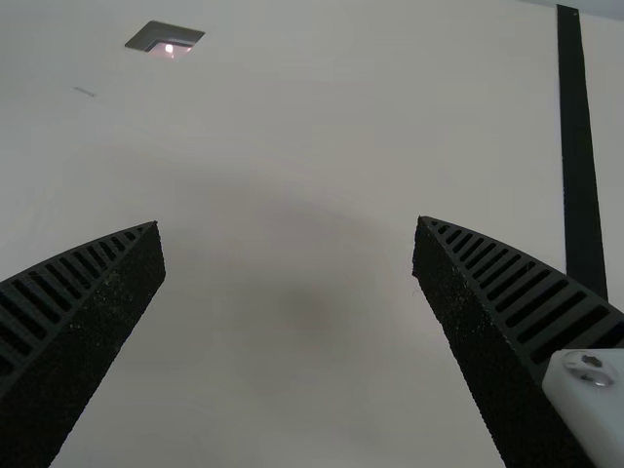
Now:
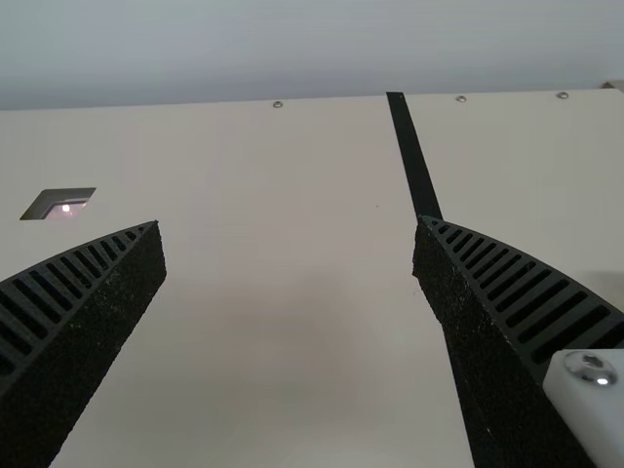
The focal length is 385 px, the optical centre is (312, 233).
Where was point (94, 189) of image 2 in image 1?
[202, 34]
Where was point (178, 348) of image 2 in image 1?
[266, 226]
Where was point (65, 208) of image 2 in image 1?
[169, 48]
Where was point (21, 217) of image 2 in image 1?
[126, 44]
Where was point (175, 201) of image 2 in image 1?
[287, 70]
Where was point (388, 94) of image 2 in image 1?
[559, 7]
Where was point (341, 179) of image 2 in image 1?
[479, 96]
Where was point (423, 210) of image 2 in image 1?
[570, 158]
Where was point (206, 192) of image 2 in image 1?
[322, 69]
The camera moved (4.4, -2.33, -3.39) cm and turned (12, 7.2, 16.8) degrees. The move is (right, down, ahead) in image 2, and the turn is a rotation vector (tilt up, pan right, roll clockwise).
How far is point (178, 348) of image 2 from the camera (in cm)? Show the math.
In image 1: (266, 226)
Lens distortion: small
Without the rotation = (266, 226) rotated by (-12, -7.2, -16.8) degrees = (227, 329)
Parallax in x = 227 - 178 = 49 px
Pixels from centre = 227 - 312 = -85 px
Depth = (focal length · move right - pixels from centre · move ahead) / parallax = (385 · 4.4 - (-85) · (-3.39)) / 49 = (1694 - 288.15) / 49 = 1405.85 / 49 = 28.7 cm
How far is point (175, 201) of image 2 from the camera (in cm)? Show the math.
In image 1: (287, 70)
Lens distortion: small
Without the rotation = (287, 70) rotated by (-12, -7.2, -16.8) degrees = (208, 175)
Parallax in x = 208 - 175 = 33 px
Pixels from centre = 208 - 312 = -104 px
Depth = (focal length · move right - pixels from centre · move ahead) / parallax = (385 · 4.4 - (-104) · (-3.39)) / 33 = (1694 - 352.56) / 33 = 1341.44 / 33 = 40.6 cm
